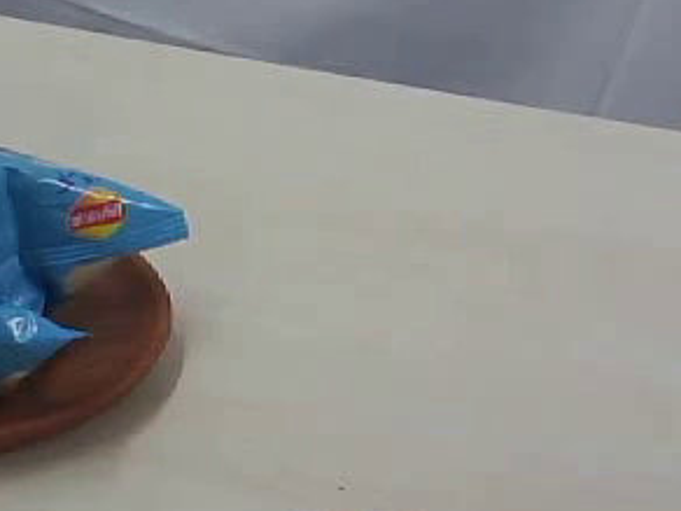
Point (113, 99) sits 63.0 centimeters from the camera.
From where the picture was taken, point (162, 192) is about 55.1 centimeters away.
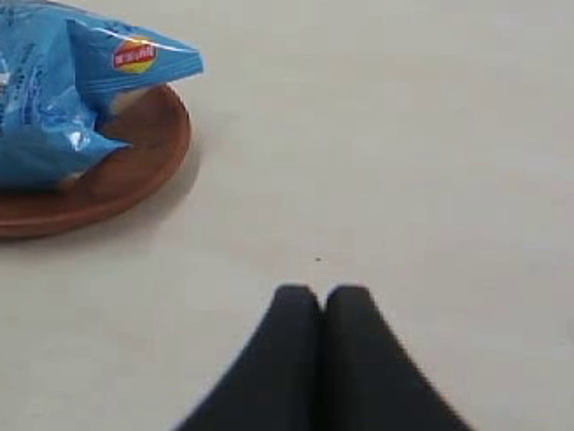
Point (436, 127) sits 49.6 centimeters from the camera.
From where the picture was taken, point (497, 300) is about 39.4 centimeters away.
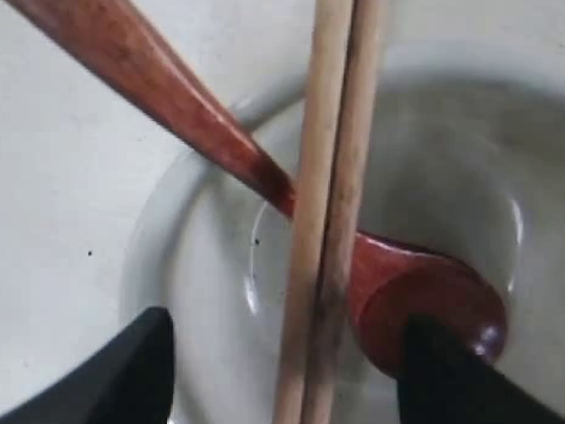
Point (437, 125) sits 17.1 centimeters from the camera.
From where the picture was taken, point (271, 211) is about 17.9 centimeters away.
